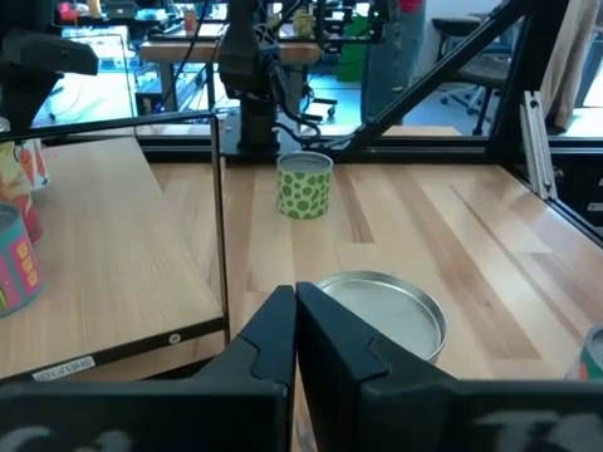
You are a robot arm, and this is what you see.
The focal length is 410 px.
How wide is the green-dotted can at (303,167) where the fingers would close on it? Report lengths in centimeters.
I'd estimate 5.7 cm.
Give me the range from the camera to the green-dotted can at (303,167). Report lengths in centimeters.
About 46.4 cm from the camera.
